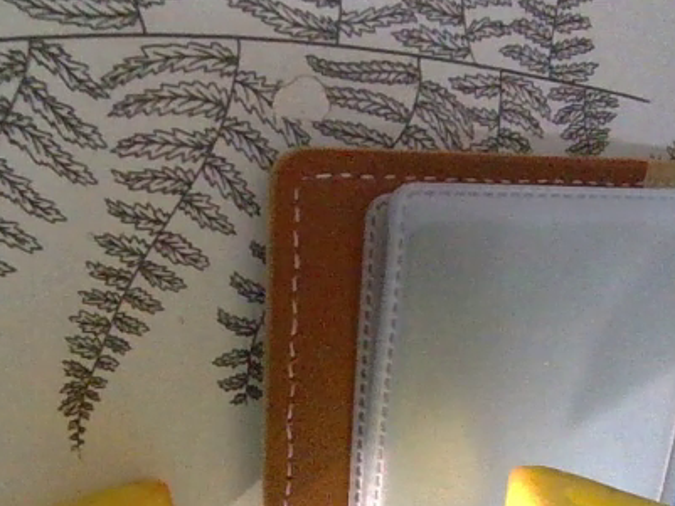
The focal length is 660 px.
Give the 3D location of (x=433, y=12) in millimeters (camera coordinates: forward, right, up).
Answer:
(91, 13, 33)

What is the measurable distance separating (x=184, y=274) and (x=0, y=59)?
0.033 metres

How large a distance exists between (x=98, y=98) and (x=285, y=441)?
0.052 meters

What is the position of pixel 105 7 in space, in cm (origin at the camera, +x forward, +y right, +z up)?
(7.7, -2.7, 2.9)

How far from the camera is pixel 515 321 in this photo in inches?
3.68

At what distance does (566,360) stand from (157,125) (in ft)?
0.220

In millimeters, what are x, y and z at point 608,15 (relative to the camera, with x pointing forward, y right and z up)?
(100, 41, 36)

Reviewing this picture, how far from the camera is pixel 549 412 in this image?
0.099 m

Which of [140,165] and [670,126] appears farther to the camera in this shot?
[670,126]

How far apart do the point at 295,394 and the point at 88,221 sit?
36mm

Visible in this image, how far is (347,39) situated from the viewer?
0.087 meters

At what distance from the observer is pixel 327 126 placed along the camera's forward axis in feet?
0.291

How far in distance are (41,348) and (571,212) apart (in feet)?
0.239

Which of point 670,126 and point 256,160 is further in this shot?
point 670,126

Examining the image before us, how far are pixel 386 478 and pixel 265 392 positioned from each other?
0.073 ft

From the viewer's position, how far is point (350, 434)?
0.303ft

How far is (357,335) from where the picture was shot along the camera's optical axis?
89 millimetres

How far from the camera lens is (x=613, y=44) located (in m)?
0.101

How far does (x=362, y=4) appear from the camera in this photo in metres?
0.087

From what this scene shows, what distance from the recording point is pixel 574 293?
95mm
